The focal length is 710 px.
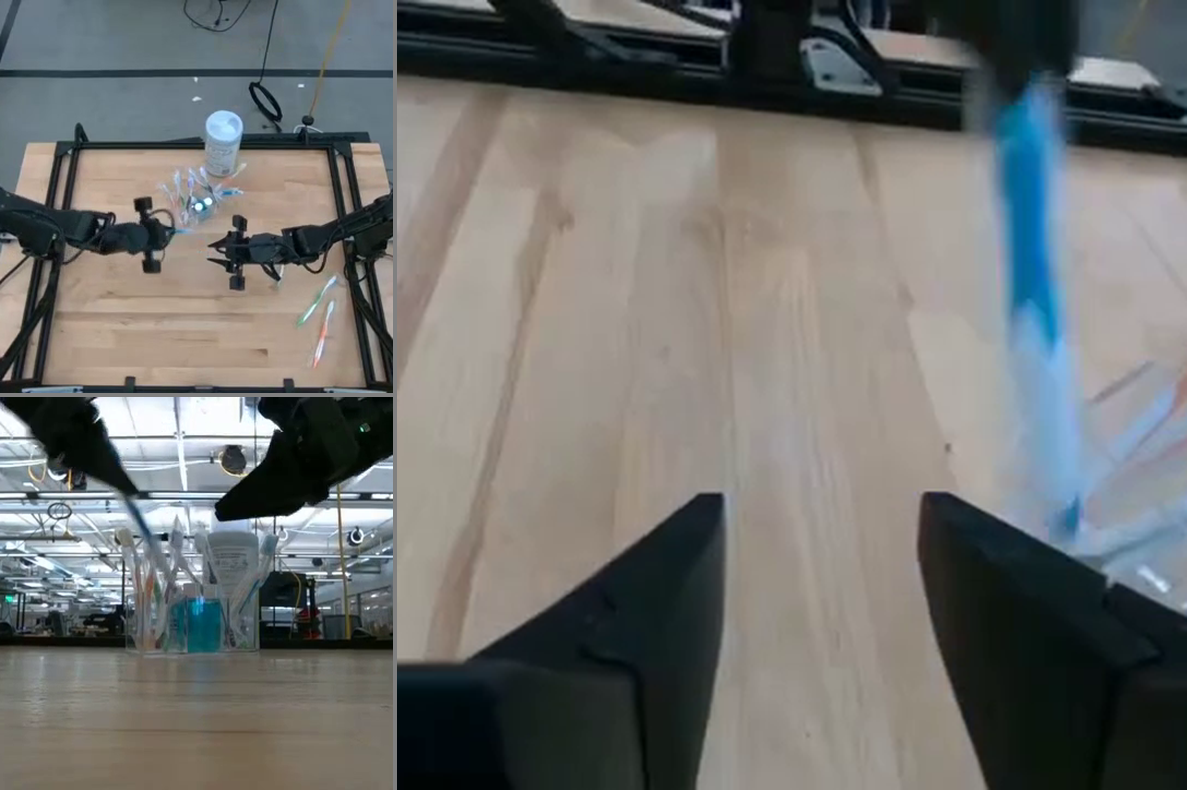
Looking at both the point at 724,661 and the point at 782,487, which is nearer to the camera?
the point at 724,661

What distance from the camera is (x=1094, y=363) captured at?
0.376 meters

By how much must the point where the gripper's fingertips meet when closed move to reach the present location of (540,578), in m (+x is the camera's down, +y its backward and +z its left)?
(0.044, -0.131, 0.092)

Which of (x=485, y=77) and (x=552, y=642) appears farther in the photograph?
(x=485, y=77)

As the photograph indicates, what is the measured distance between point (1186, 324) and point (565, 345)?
0.341 m

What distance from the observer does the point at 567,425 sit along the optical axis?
287 millimetres

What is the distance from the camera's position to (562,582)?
0.793ft

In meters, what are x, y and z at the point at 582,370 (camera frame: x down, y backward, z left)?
(-0.011, -0.310, 0.093)

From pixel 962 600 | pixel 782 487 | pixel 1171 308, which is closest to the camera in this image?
pixel 962 600

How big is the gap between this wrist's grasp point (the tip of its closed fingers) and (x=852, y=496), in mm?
183

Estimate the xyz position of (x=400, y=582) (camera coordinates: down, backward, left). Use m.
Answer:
(0.063, -0.230, 0.132)

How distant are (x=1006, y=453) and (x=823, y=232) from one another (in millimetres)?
171

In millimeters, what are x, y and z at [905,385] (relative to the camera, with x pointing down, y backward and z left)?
(-5, -340, -53)

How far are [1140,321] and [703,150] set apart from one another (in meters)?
0.282

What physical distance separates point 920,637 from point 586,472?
13.9 centimetres

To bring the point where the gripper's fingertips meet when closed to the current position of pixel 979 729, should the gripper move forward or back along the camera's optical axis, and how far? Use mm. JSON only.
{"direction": "back", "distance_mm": 23}

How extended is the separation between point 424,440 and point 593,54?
31.6 centimetres

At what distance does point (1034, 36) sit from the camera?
0.147 m

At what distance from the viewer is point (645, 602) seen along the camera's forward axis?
2.70 inches

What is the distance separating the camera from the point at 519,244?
36.0cm

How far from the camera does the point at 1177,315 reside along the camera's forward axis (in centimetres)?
41.9

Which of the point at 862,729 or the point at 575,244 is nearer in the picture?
the point at 862,729

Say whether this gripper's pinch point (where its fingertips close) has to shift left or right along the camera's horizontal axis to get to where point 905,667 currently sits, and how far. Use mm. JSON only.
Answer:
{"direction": "right", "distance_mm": 34}

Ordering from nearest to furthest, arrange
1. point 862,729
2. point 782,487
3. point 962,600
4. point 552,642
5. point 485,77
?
1. point 552,642
2. point 962,600
3. point 862,729
4. point 782,487
5. point 485,77

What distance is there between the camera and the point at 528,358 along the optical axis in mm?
308

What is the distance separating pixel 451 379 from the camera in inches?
11.50

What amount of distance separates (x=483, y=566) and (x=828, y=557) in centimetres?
12.4
